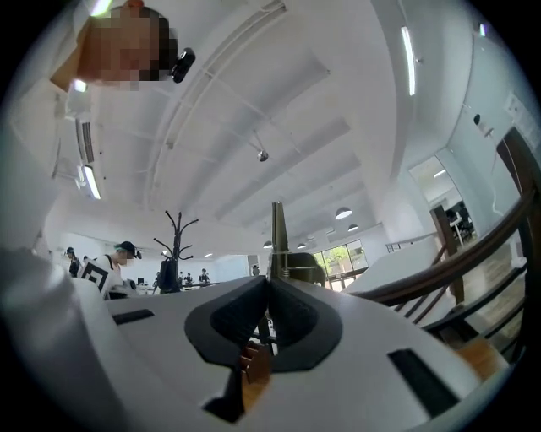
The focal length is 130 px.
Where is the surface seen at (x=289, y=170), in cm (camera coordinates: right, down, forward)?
(56.0, -126.8, 349.3)

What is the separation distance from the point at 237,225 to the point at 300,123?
4.795 m

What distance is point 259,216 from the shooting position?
5.458m

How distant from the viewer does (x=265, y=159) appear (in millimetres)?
2025

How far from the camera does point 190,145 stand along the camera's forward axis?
7.369ft

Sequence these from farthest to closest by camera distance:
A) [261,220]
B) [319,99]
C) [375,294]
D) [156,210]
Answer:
[261,220] > [156,210] > [319,99] > [375,294]

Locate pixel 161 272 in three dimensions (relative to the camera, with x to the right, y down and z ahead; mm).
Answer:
(-714, 379, 651)

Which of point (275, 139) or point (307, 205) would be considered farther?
point (307, 205)

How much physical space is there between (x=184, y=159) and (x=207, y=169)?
1.979 ft

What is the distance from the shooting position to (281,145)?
9.171 feet

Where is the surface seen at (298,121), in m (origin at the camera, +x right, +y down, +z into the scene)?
(0.607, -1.961, 2.295)

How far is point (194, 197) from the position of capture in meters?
3.732

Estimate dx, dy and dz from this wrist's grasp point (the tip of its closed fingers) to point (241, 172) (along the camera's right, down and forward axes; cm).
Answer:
(-76.7, -122.8, 324.4)

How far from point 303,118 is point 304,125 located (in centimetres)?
17.7

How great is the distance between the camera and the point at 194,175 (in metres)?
3.025

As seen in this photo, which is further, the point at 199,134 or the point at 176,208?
the point at 176,208

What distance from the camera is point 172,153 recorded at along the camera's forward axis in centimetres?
208.0

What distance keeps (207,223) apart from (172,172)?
3033 millimetres

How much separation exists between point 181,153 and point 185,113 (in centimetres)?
99.5

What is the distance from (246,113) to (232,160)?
111.9cm

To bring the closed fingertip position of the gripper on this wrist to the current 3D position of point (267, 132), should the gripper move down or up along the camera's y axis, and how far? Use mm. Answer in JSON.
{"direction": "up", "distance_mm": 1814}

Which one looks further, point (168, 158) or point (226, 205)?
point (226, 205)

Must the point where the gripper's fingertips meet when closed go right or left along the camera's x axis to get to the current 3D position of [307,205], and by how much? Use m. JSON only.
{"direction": "right", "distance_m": 1.533}

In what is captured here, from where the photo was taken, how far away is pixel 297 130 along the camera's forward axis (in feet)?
8.149

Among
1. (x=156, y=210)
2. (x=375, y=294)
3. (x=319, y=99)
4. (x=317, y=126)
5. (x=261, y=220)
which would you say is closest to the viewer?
(x=375, y=294)

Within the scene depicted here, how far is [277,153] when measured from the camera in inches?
118.63

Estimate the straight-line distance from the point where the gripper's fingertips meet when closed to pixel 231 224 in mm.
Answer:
5895
